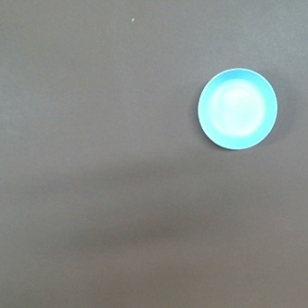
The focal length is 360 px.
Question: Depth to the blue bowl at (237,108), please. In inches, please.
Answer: 23 inches

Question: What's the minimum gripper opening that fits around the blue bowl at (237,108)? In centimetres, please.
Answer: 12 centimetres

